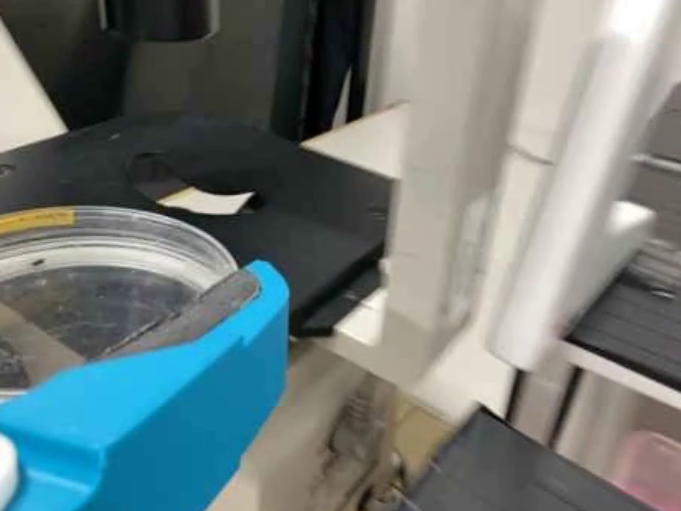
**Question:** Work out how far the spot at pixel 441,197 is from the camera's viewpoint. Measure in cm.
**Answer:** It's 22.7 cm away.

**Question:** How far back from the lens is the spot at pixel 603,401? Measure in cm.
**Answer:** Estimated at 29.7 cm.

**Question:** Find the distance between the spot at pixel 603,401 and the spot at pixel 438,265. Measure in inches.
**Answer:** Around 4.5 in, point to point.

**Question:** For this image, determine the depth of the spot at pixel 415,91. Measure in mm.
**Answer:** It's roughly 216 mm from the lens.

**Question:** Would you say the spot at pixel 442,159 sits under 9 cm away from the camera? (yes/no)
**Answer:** No.

